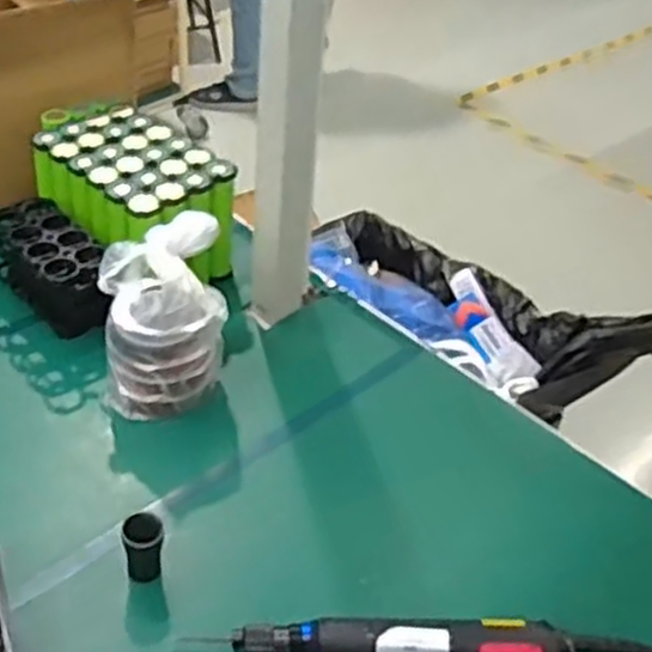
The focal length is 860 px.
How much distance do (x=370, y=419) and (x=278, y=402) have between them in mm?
95

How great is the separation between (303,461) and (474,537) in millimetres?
161

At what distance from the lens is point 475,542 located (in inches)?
30.47

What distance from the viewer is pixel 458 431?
86.9 centimetres

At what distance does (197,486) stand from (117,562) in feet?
0.371

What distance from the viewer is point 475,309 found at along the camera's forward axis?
1242 millimetres

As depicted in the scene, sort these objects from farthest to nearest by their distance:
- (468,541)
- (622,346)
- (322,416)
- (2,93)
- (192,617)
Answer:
(622,346) → (2,93) → (322,416) → (468,541) → (192,617)

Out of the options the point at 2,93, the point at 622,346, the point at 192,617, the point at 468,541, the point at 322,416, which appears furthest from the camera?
the point at 622,346

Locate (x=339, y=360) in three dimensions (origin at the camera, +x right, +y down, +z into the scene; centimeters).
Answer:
(1.1, 3.6, 94.1)

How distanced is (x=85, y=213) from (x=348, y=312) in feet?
1.039

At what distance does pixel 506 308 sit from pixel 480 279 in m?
0.059

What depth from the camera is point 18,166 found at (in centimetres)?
103.9

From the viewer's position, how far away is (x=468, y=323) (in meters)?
1.242

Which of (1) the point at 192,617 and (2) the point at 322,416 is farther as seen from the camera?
(2) the point at 322,416

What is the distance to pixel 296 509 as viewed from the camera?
0.762 meters

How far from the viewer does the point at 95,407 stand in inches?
32.81

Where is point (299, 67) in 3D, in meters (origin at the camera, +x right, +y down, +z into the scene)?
(-0.025, -0.233, 0.764)

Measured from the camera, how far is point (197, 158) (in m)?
0.942

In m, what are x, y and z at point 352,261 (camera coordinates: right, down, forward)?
(0.036, -0.099, 1.318)

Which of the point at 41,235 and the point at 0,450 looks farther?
the point at 41,235

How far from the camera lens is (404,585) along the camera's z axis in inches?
28.32

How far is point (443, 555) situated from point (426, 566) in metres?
0.021

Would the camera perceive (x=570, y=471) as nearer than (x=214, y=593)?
No
